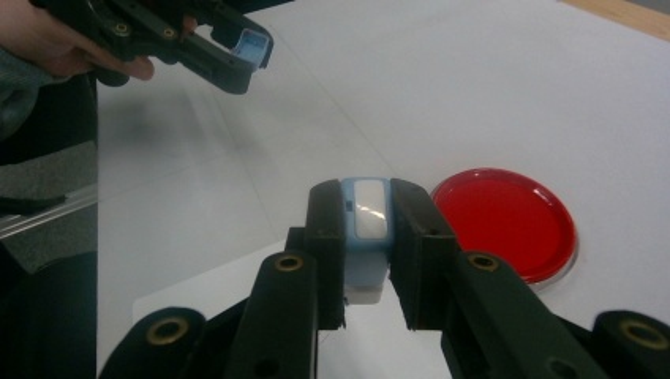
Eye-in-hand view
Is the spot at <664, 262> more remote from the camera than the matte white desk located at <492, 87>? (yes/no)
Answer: no
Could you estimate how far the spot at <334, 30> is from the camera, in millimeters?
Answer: 387 mm.
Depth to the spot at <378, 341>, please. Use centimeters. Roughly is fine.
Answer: Maybe 17 cm.
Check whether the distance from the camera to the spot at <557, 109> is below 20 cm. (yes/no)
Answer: no
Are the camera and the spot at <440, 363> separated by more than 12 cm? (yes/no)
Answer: yes
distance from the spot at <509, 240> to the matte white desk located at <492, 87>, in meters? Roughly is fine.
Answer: Close to 0.16 m.
